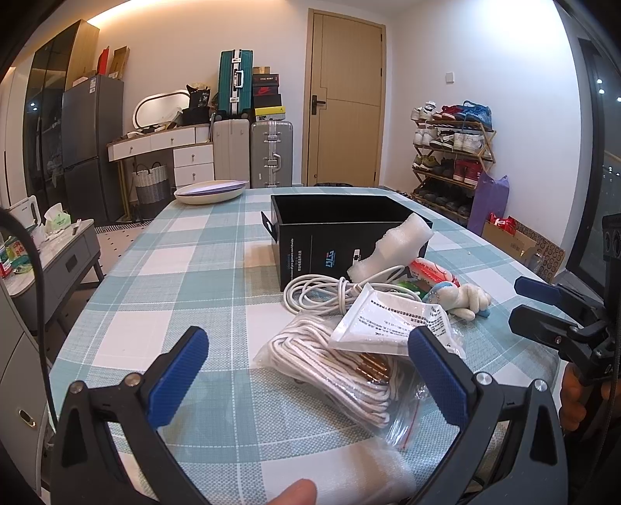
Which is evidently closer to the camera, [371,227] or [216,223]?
[371,227]

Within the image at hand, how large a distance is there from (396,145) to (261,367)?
2.673m

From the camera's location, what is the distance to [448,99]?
4.614 ft

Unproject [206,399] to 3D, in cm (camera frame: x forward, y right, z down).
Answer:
(13.1, -7.0, 9.6)

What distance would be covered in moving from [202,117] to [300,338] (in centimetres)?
205.6

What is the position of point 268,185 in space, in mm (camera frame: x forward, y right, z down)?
(1911, -344, -613)

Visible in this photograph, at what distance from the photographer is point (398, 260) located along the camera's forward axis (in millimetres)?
210

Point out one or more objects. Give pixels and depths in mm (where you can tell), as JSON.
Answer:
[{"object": "open black box", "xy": [342, 237], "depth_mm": 232}, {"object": "white plush toy", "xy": [466, 301], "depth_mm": 199}, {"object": "shoe rack", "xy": [454, 155]}, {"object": "table stand suitcases", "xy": [256, 152], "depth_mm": 1765}, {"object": "low side table", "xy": [58, 253]}, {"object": "door", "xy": [346, 101], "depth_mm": 2137}]

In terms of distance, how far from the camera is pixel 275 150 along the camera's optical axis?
5.852 feet

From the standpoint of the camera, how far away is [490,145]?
114.3 cm

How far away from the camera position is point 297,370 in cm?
13.9

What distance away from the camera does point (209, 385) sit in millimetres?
142

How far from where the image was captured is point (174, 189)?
1799 millimetres

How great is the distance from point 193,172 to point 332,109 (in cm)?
154.0

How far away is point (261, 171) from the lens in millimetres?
1845

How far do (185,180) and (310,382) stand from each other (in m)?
2.023

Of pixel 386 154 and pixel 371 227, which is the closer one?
pixel 371 227
